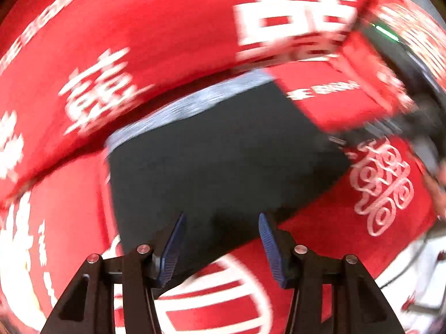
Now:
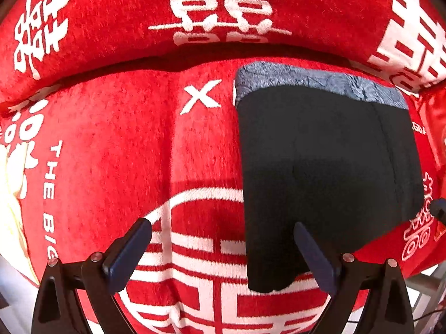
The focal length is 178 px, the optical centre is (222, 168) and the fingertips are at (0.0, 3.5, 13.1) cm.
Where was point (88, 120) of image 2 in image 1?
[56, 203]
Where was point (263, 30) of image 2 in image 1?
[132, 97]
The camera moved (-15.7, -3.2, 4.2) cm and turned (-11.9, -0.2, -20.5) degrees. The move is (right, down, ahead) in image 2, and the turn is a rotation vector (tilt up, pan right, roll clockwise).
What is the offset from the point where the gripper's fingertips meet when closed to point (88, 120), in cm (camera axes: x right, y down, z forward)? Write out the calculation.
Match in image 1: (56, 203)
Lens distortion: too large to triangulate
Depth ≈ 21.8 cm
Right of the camera ≈ -21.5 cm
Down from the camera ≈ -7.6 cm
Offset = (right, down, depth) - fingertips = (-21.5, -7.6, 21.8) - (0.0, 3.5, 13.1) = (-21.5, -11.1, 8.7) cm
Is that point where the fingertips would close? no
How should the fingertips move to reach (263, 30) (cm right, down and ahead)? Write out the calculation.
Match in image 1: (132, 97)
Lens distortion: too large to triangulate
Depth ≈ 19.0 cm
Right of the camera ≈ 5.8 cm
Down from the camera ≈ -19.4 cm
Offset = (right, down, depth) - fingertips = (5.8, -19.4, 19.0) - (0.0, 3.5, 13.1) = (5.8, -22.9, 5.9) cm
Is that point where the fingertips would close? no
